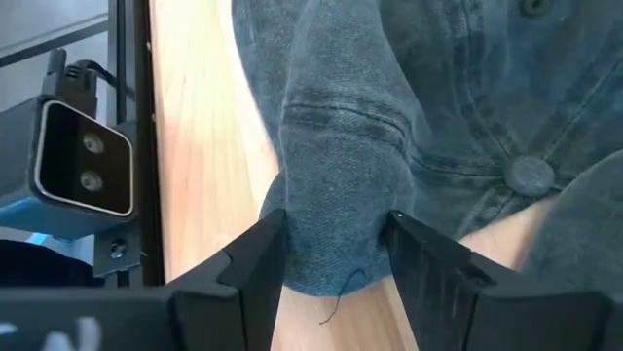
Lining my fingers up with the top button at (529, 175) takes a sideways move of 8.0 centimetres right.
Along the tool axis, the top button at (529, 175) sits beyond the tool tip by 2.7 centimetres.
